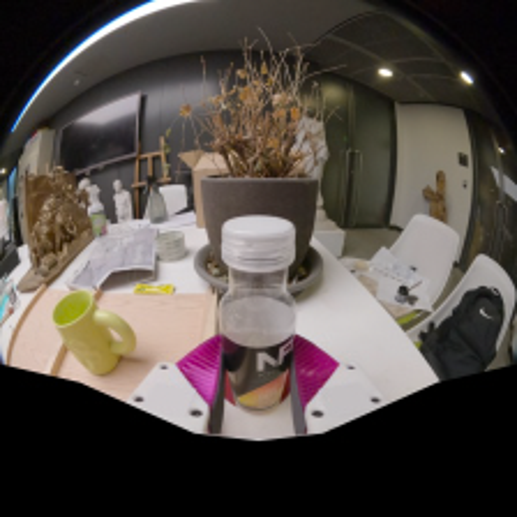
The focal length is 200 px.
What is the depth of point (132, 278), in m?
0.399
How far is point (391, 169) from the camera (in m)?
2.822
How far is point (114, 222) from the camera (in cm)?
211.8
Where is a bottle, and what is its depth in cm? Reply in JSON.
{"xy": [257, 315], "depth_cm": 10.1}
